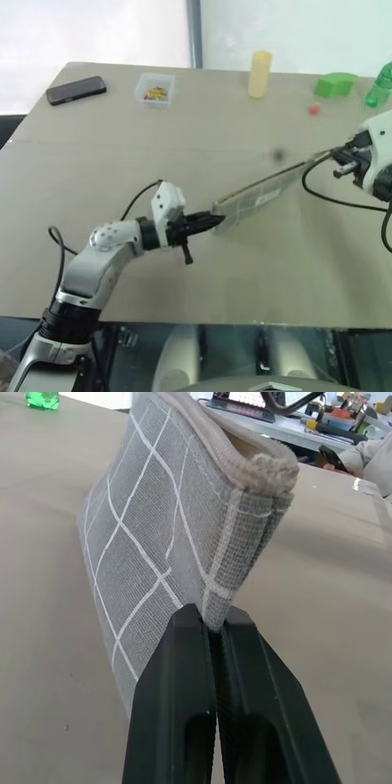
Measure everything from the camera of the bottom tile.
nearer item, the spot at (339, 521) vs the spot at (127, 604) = spot at (127, 604)
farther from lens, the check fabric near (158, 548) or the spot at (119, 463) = spot at (119, 463)
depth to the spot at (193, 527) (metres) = 0.087
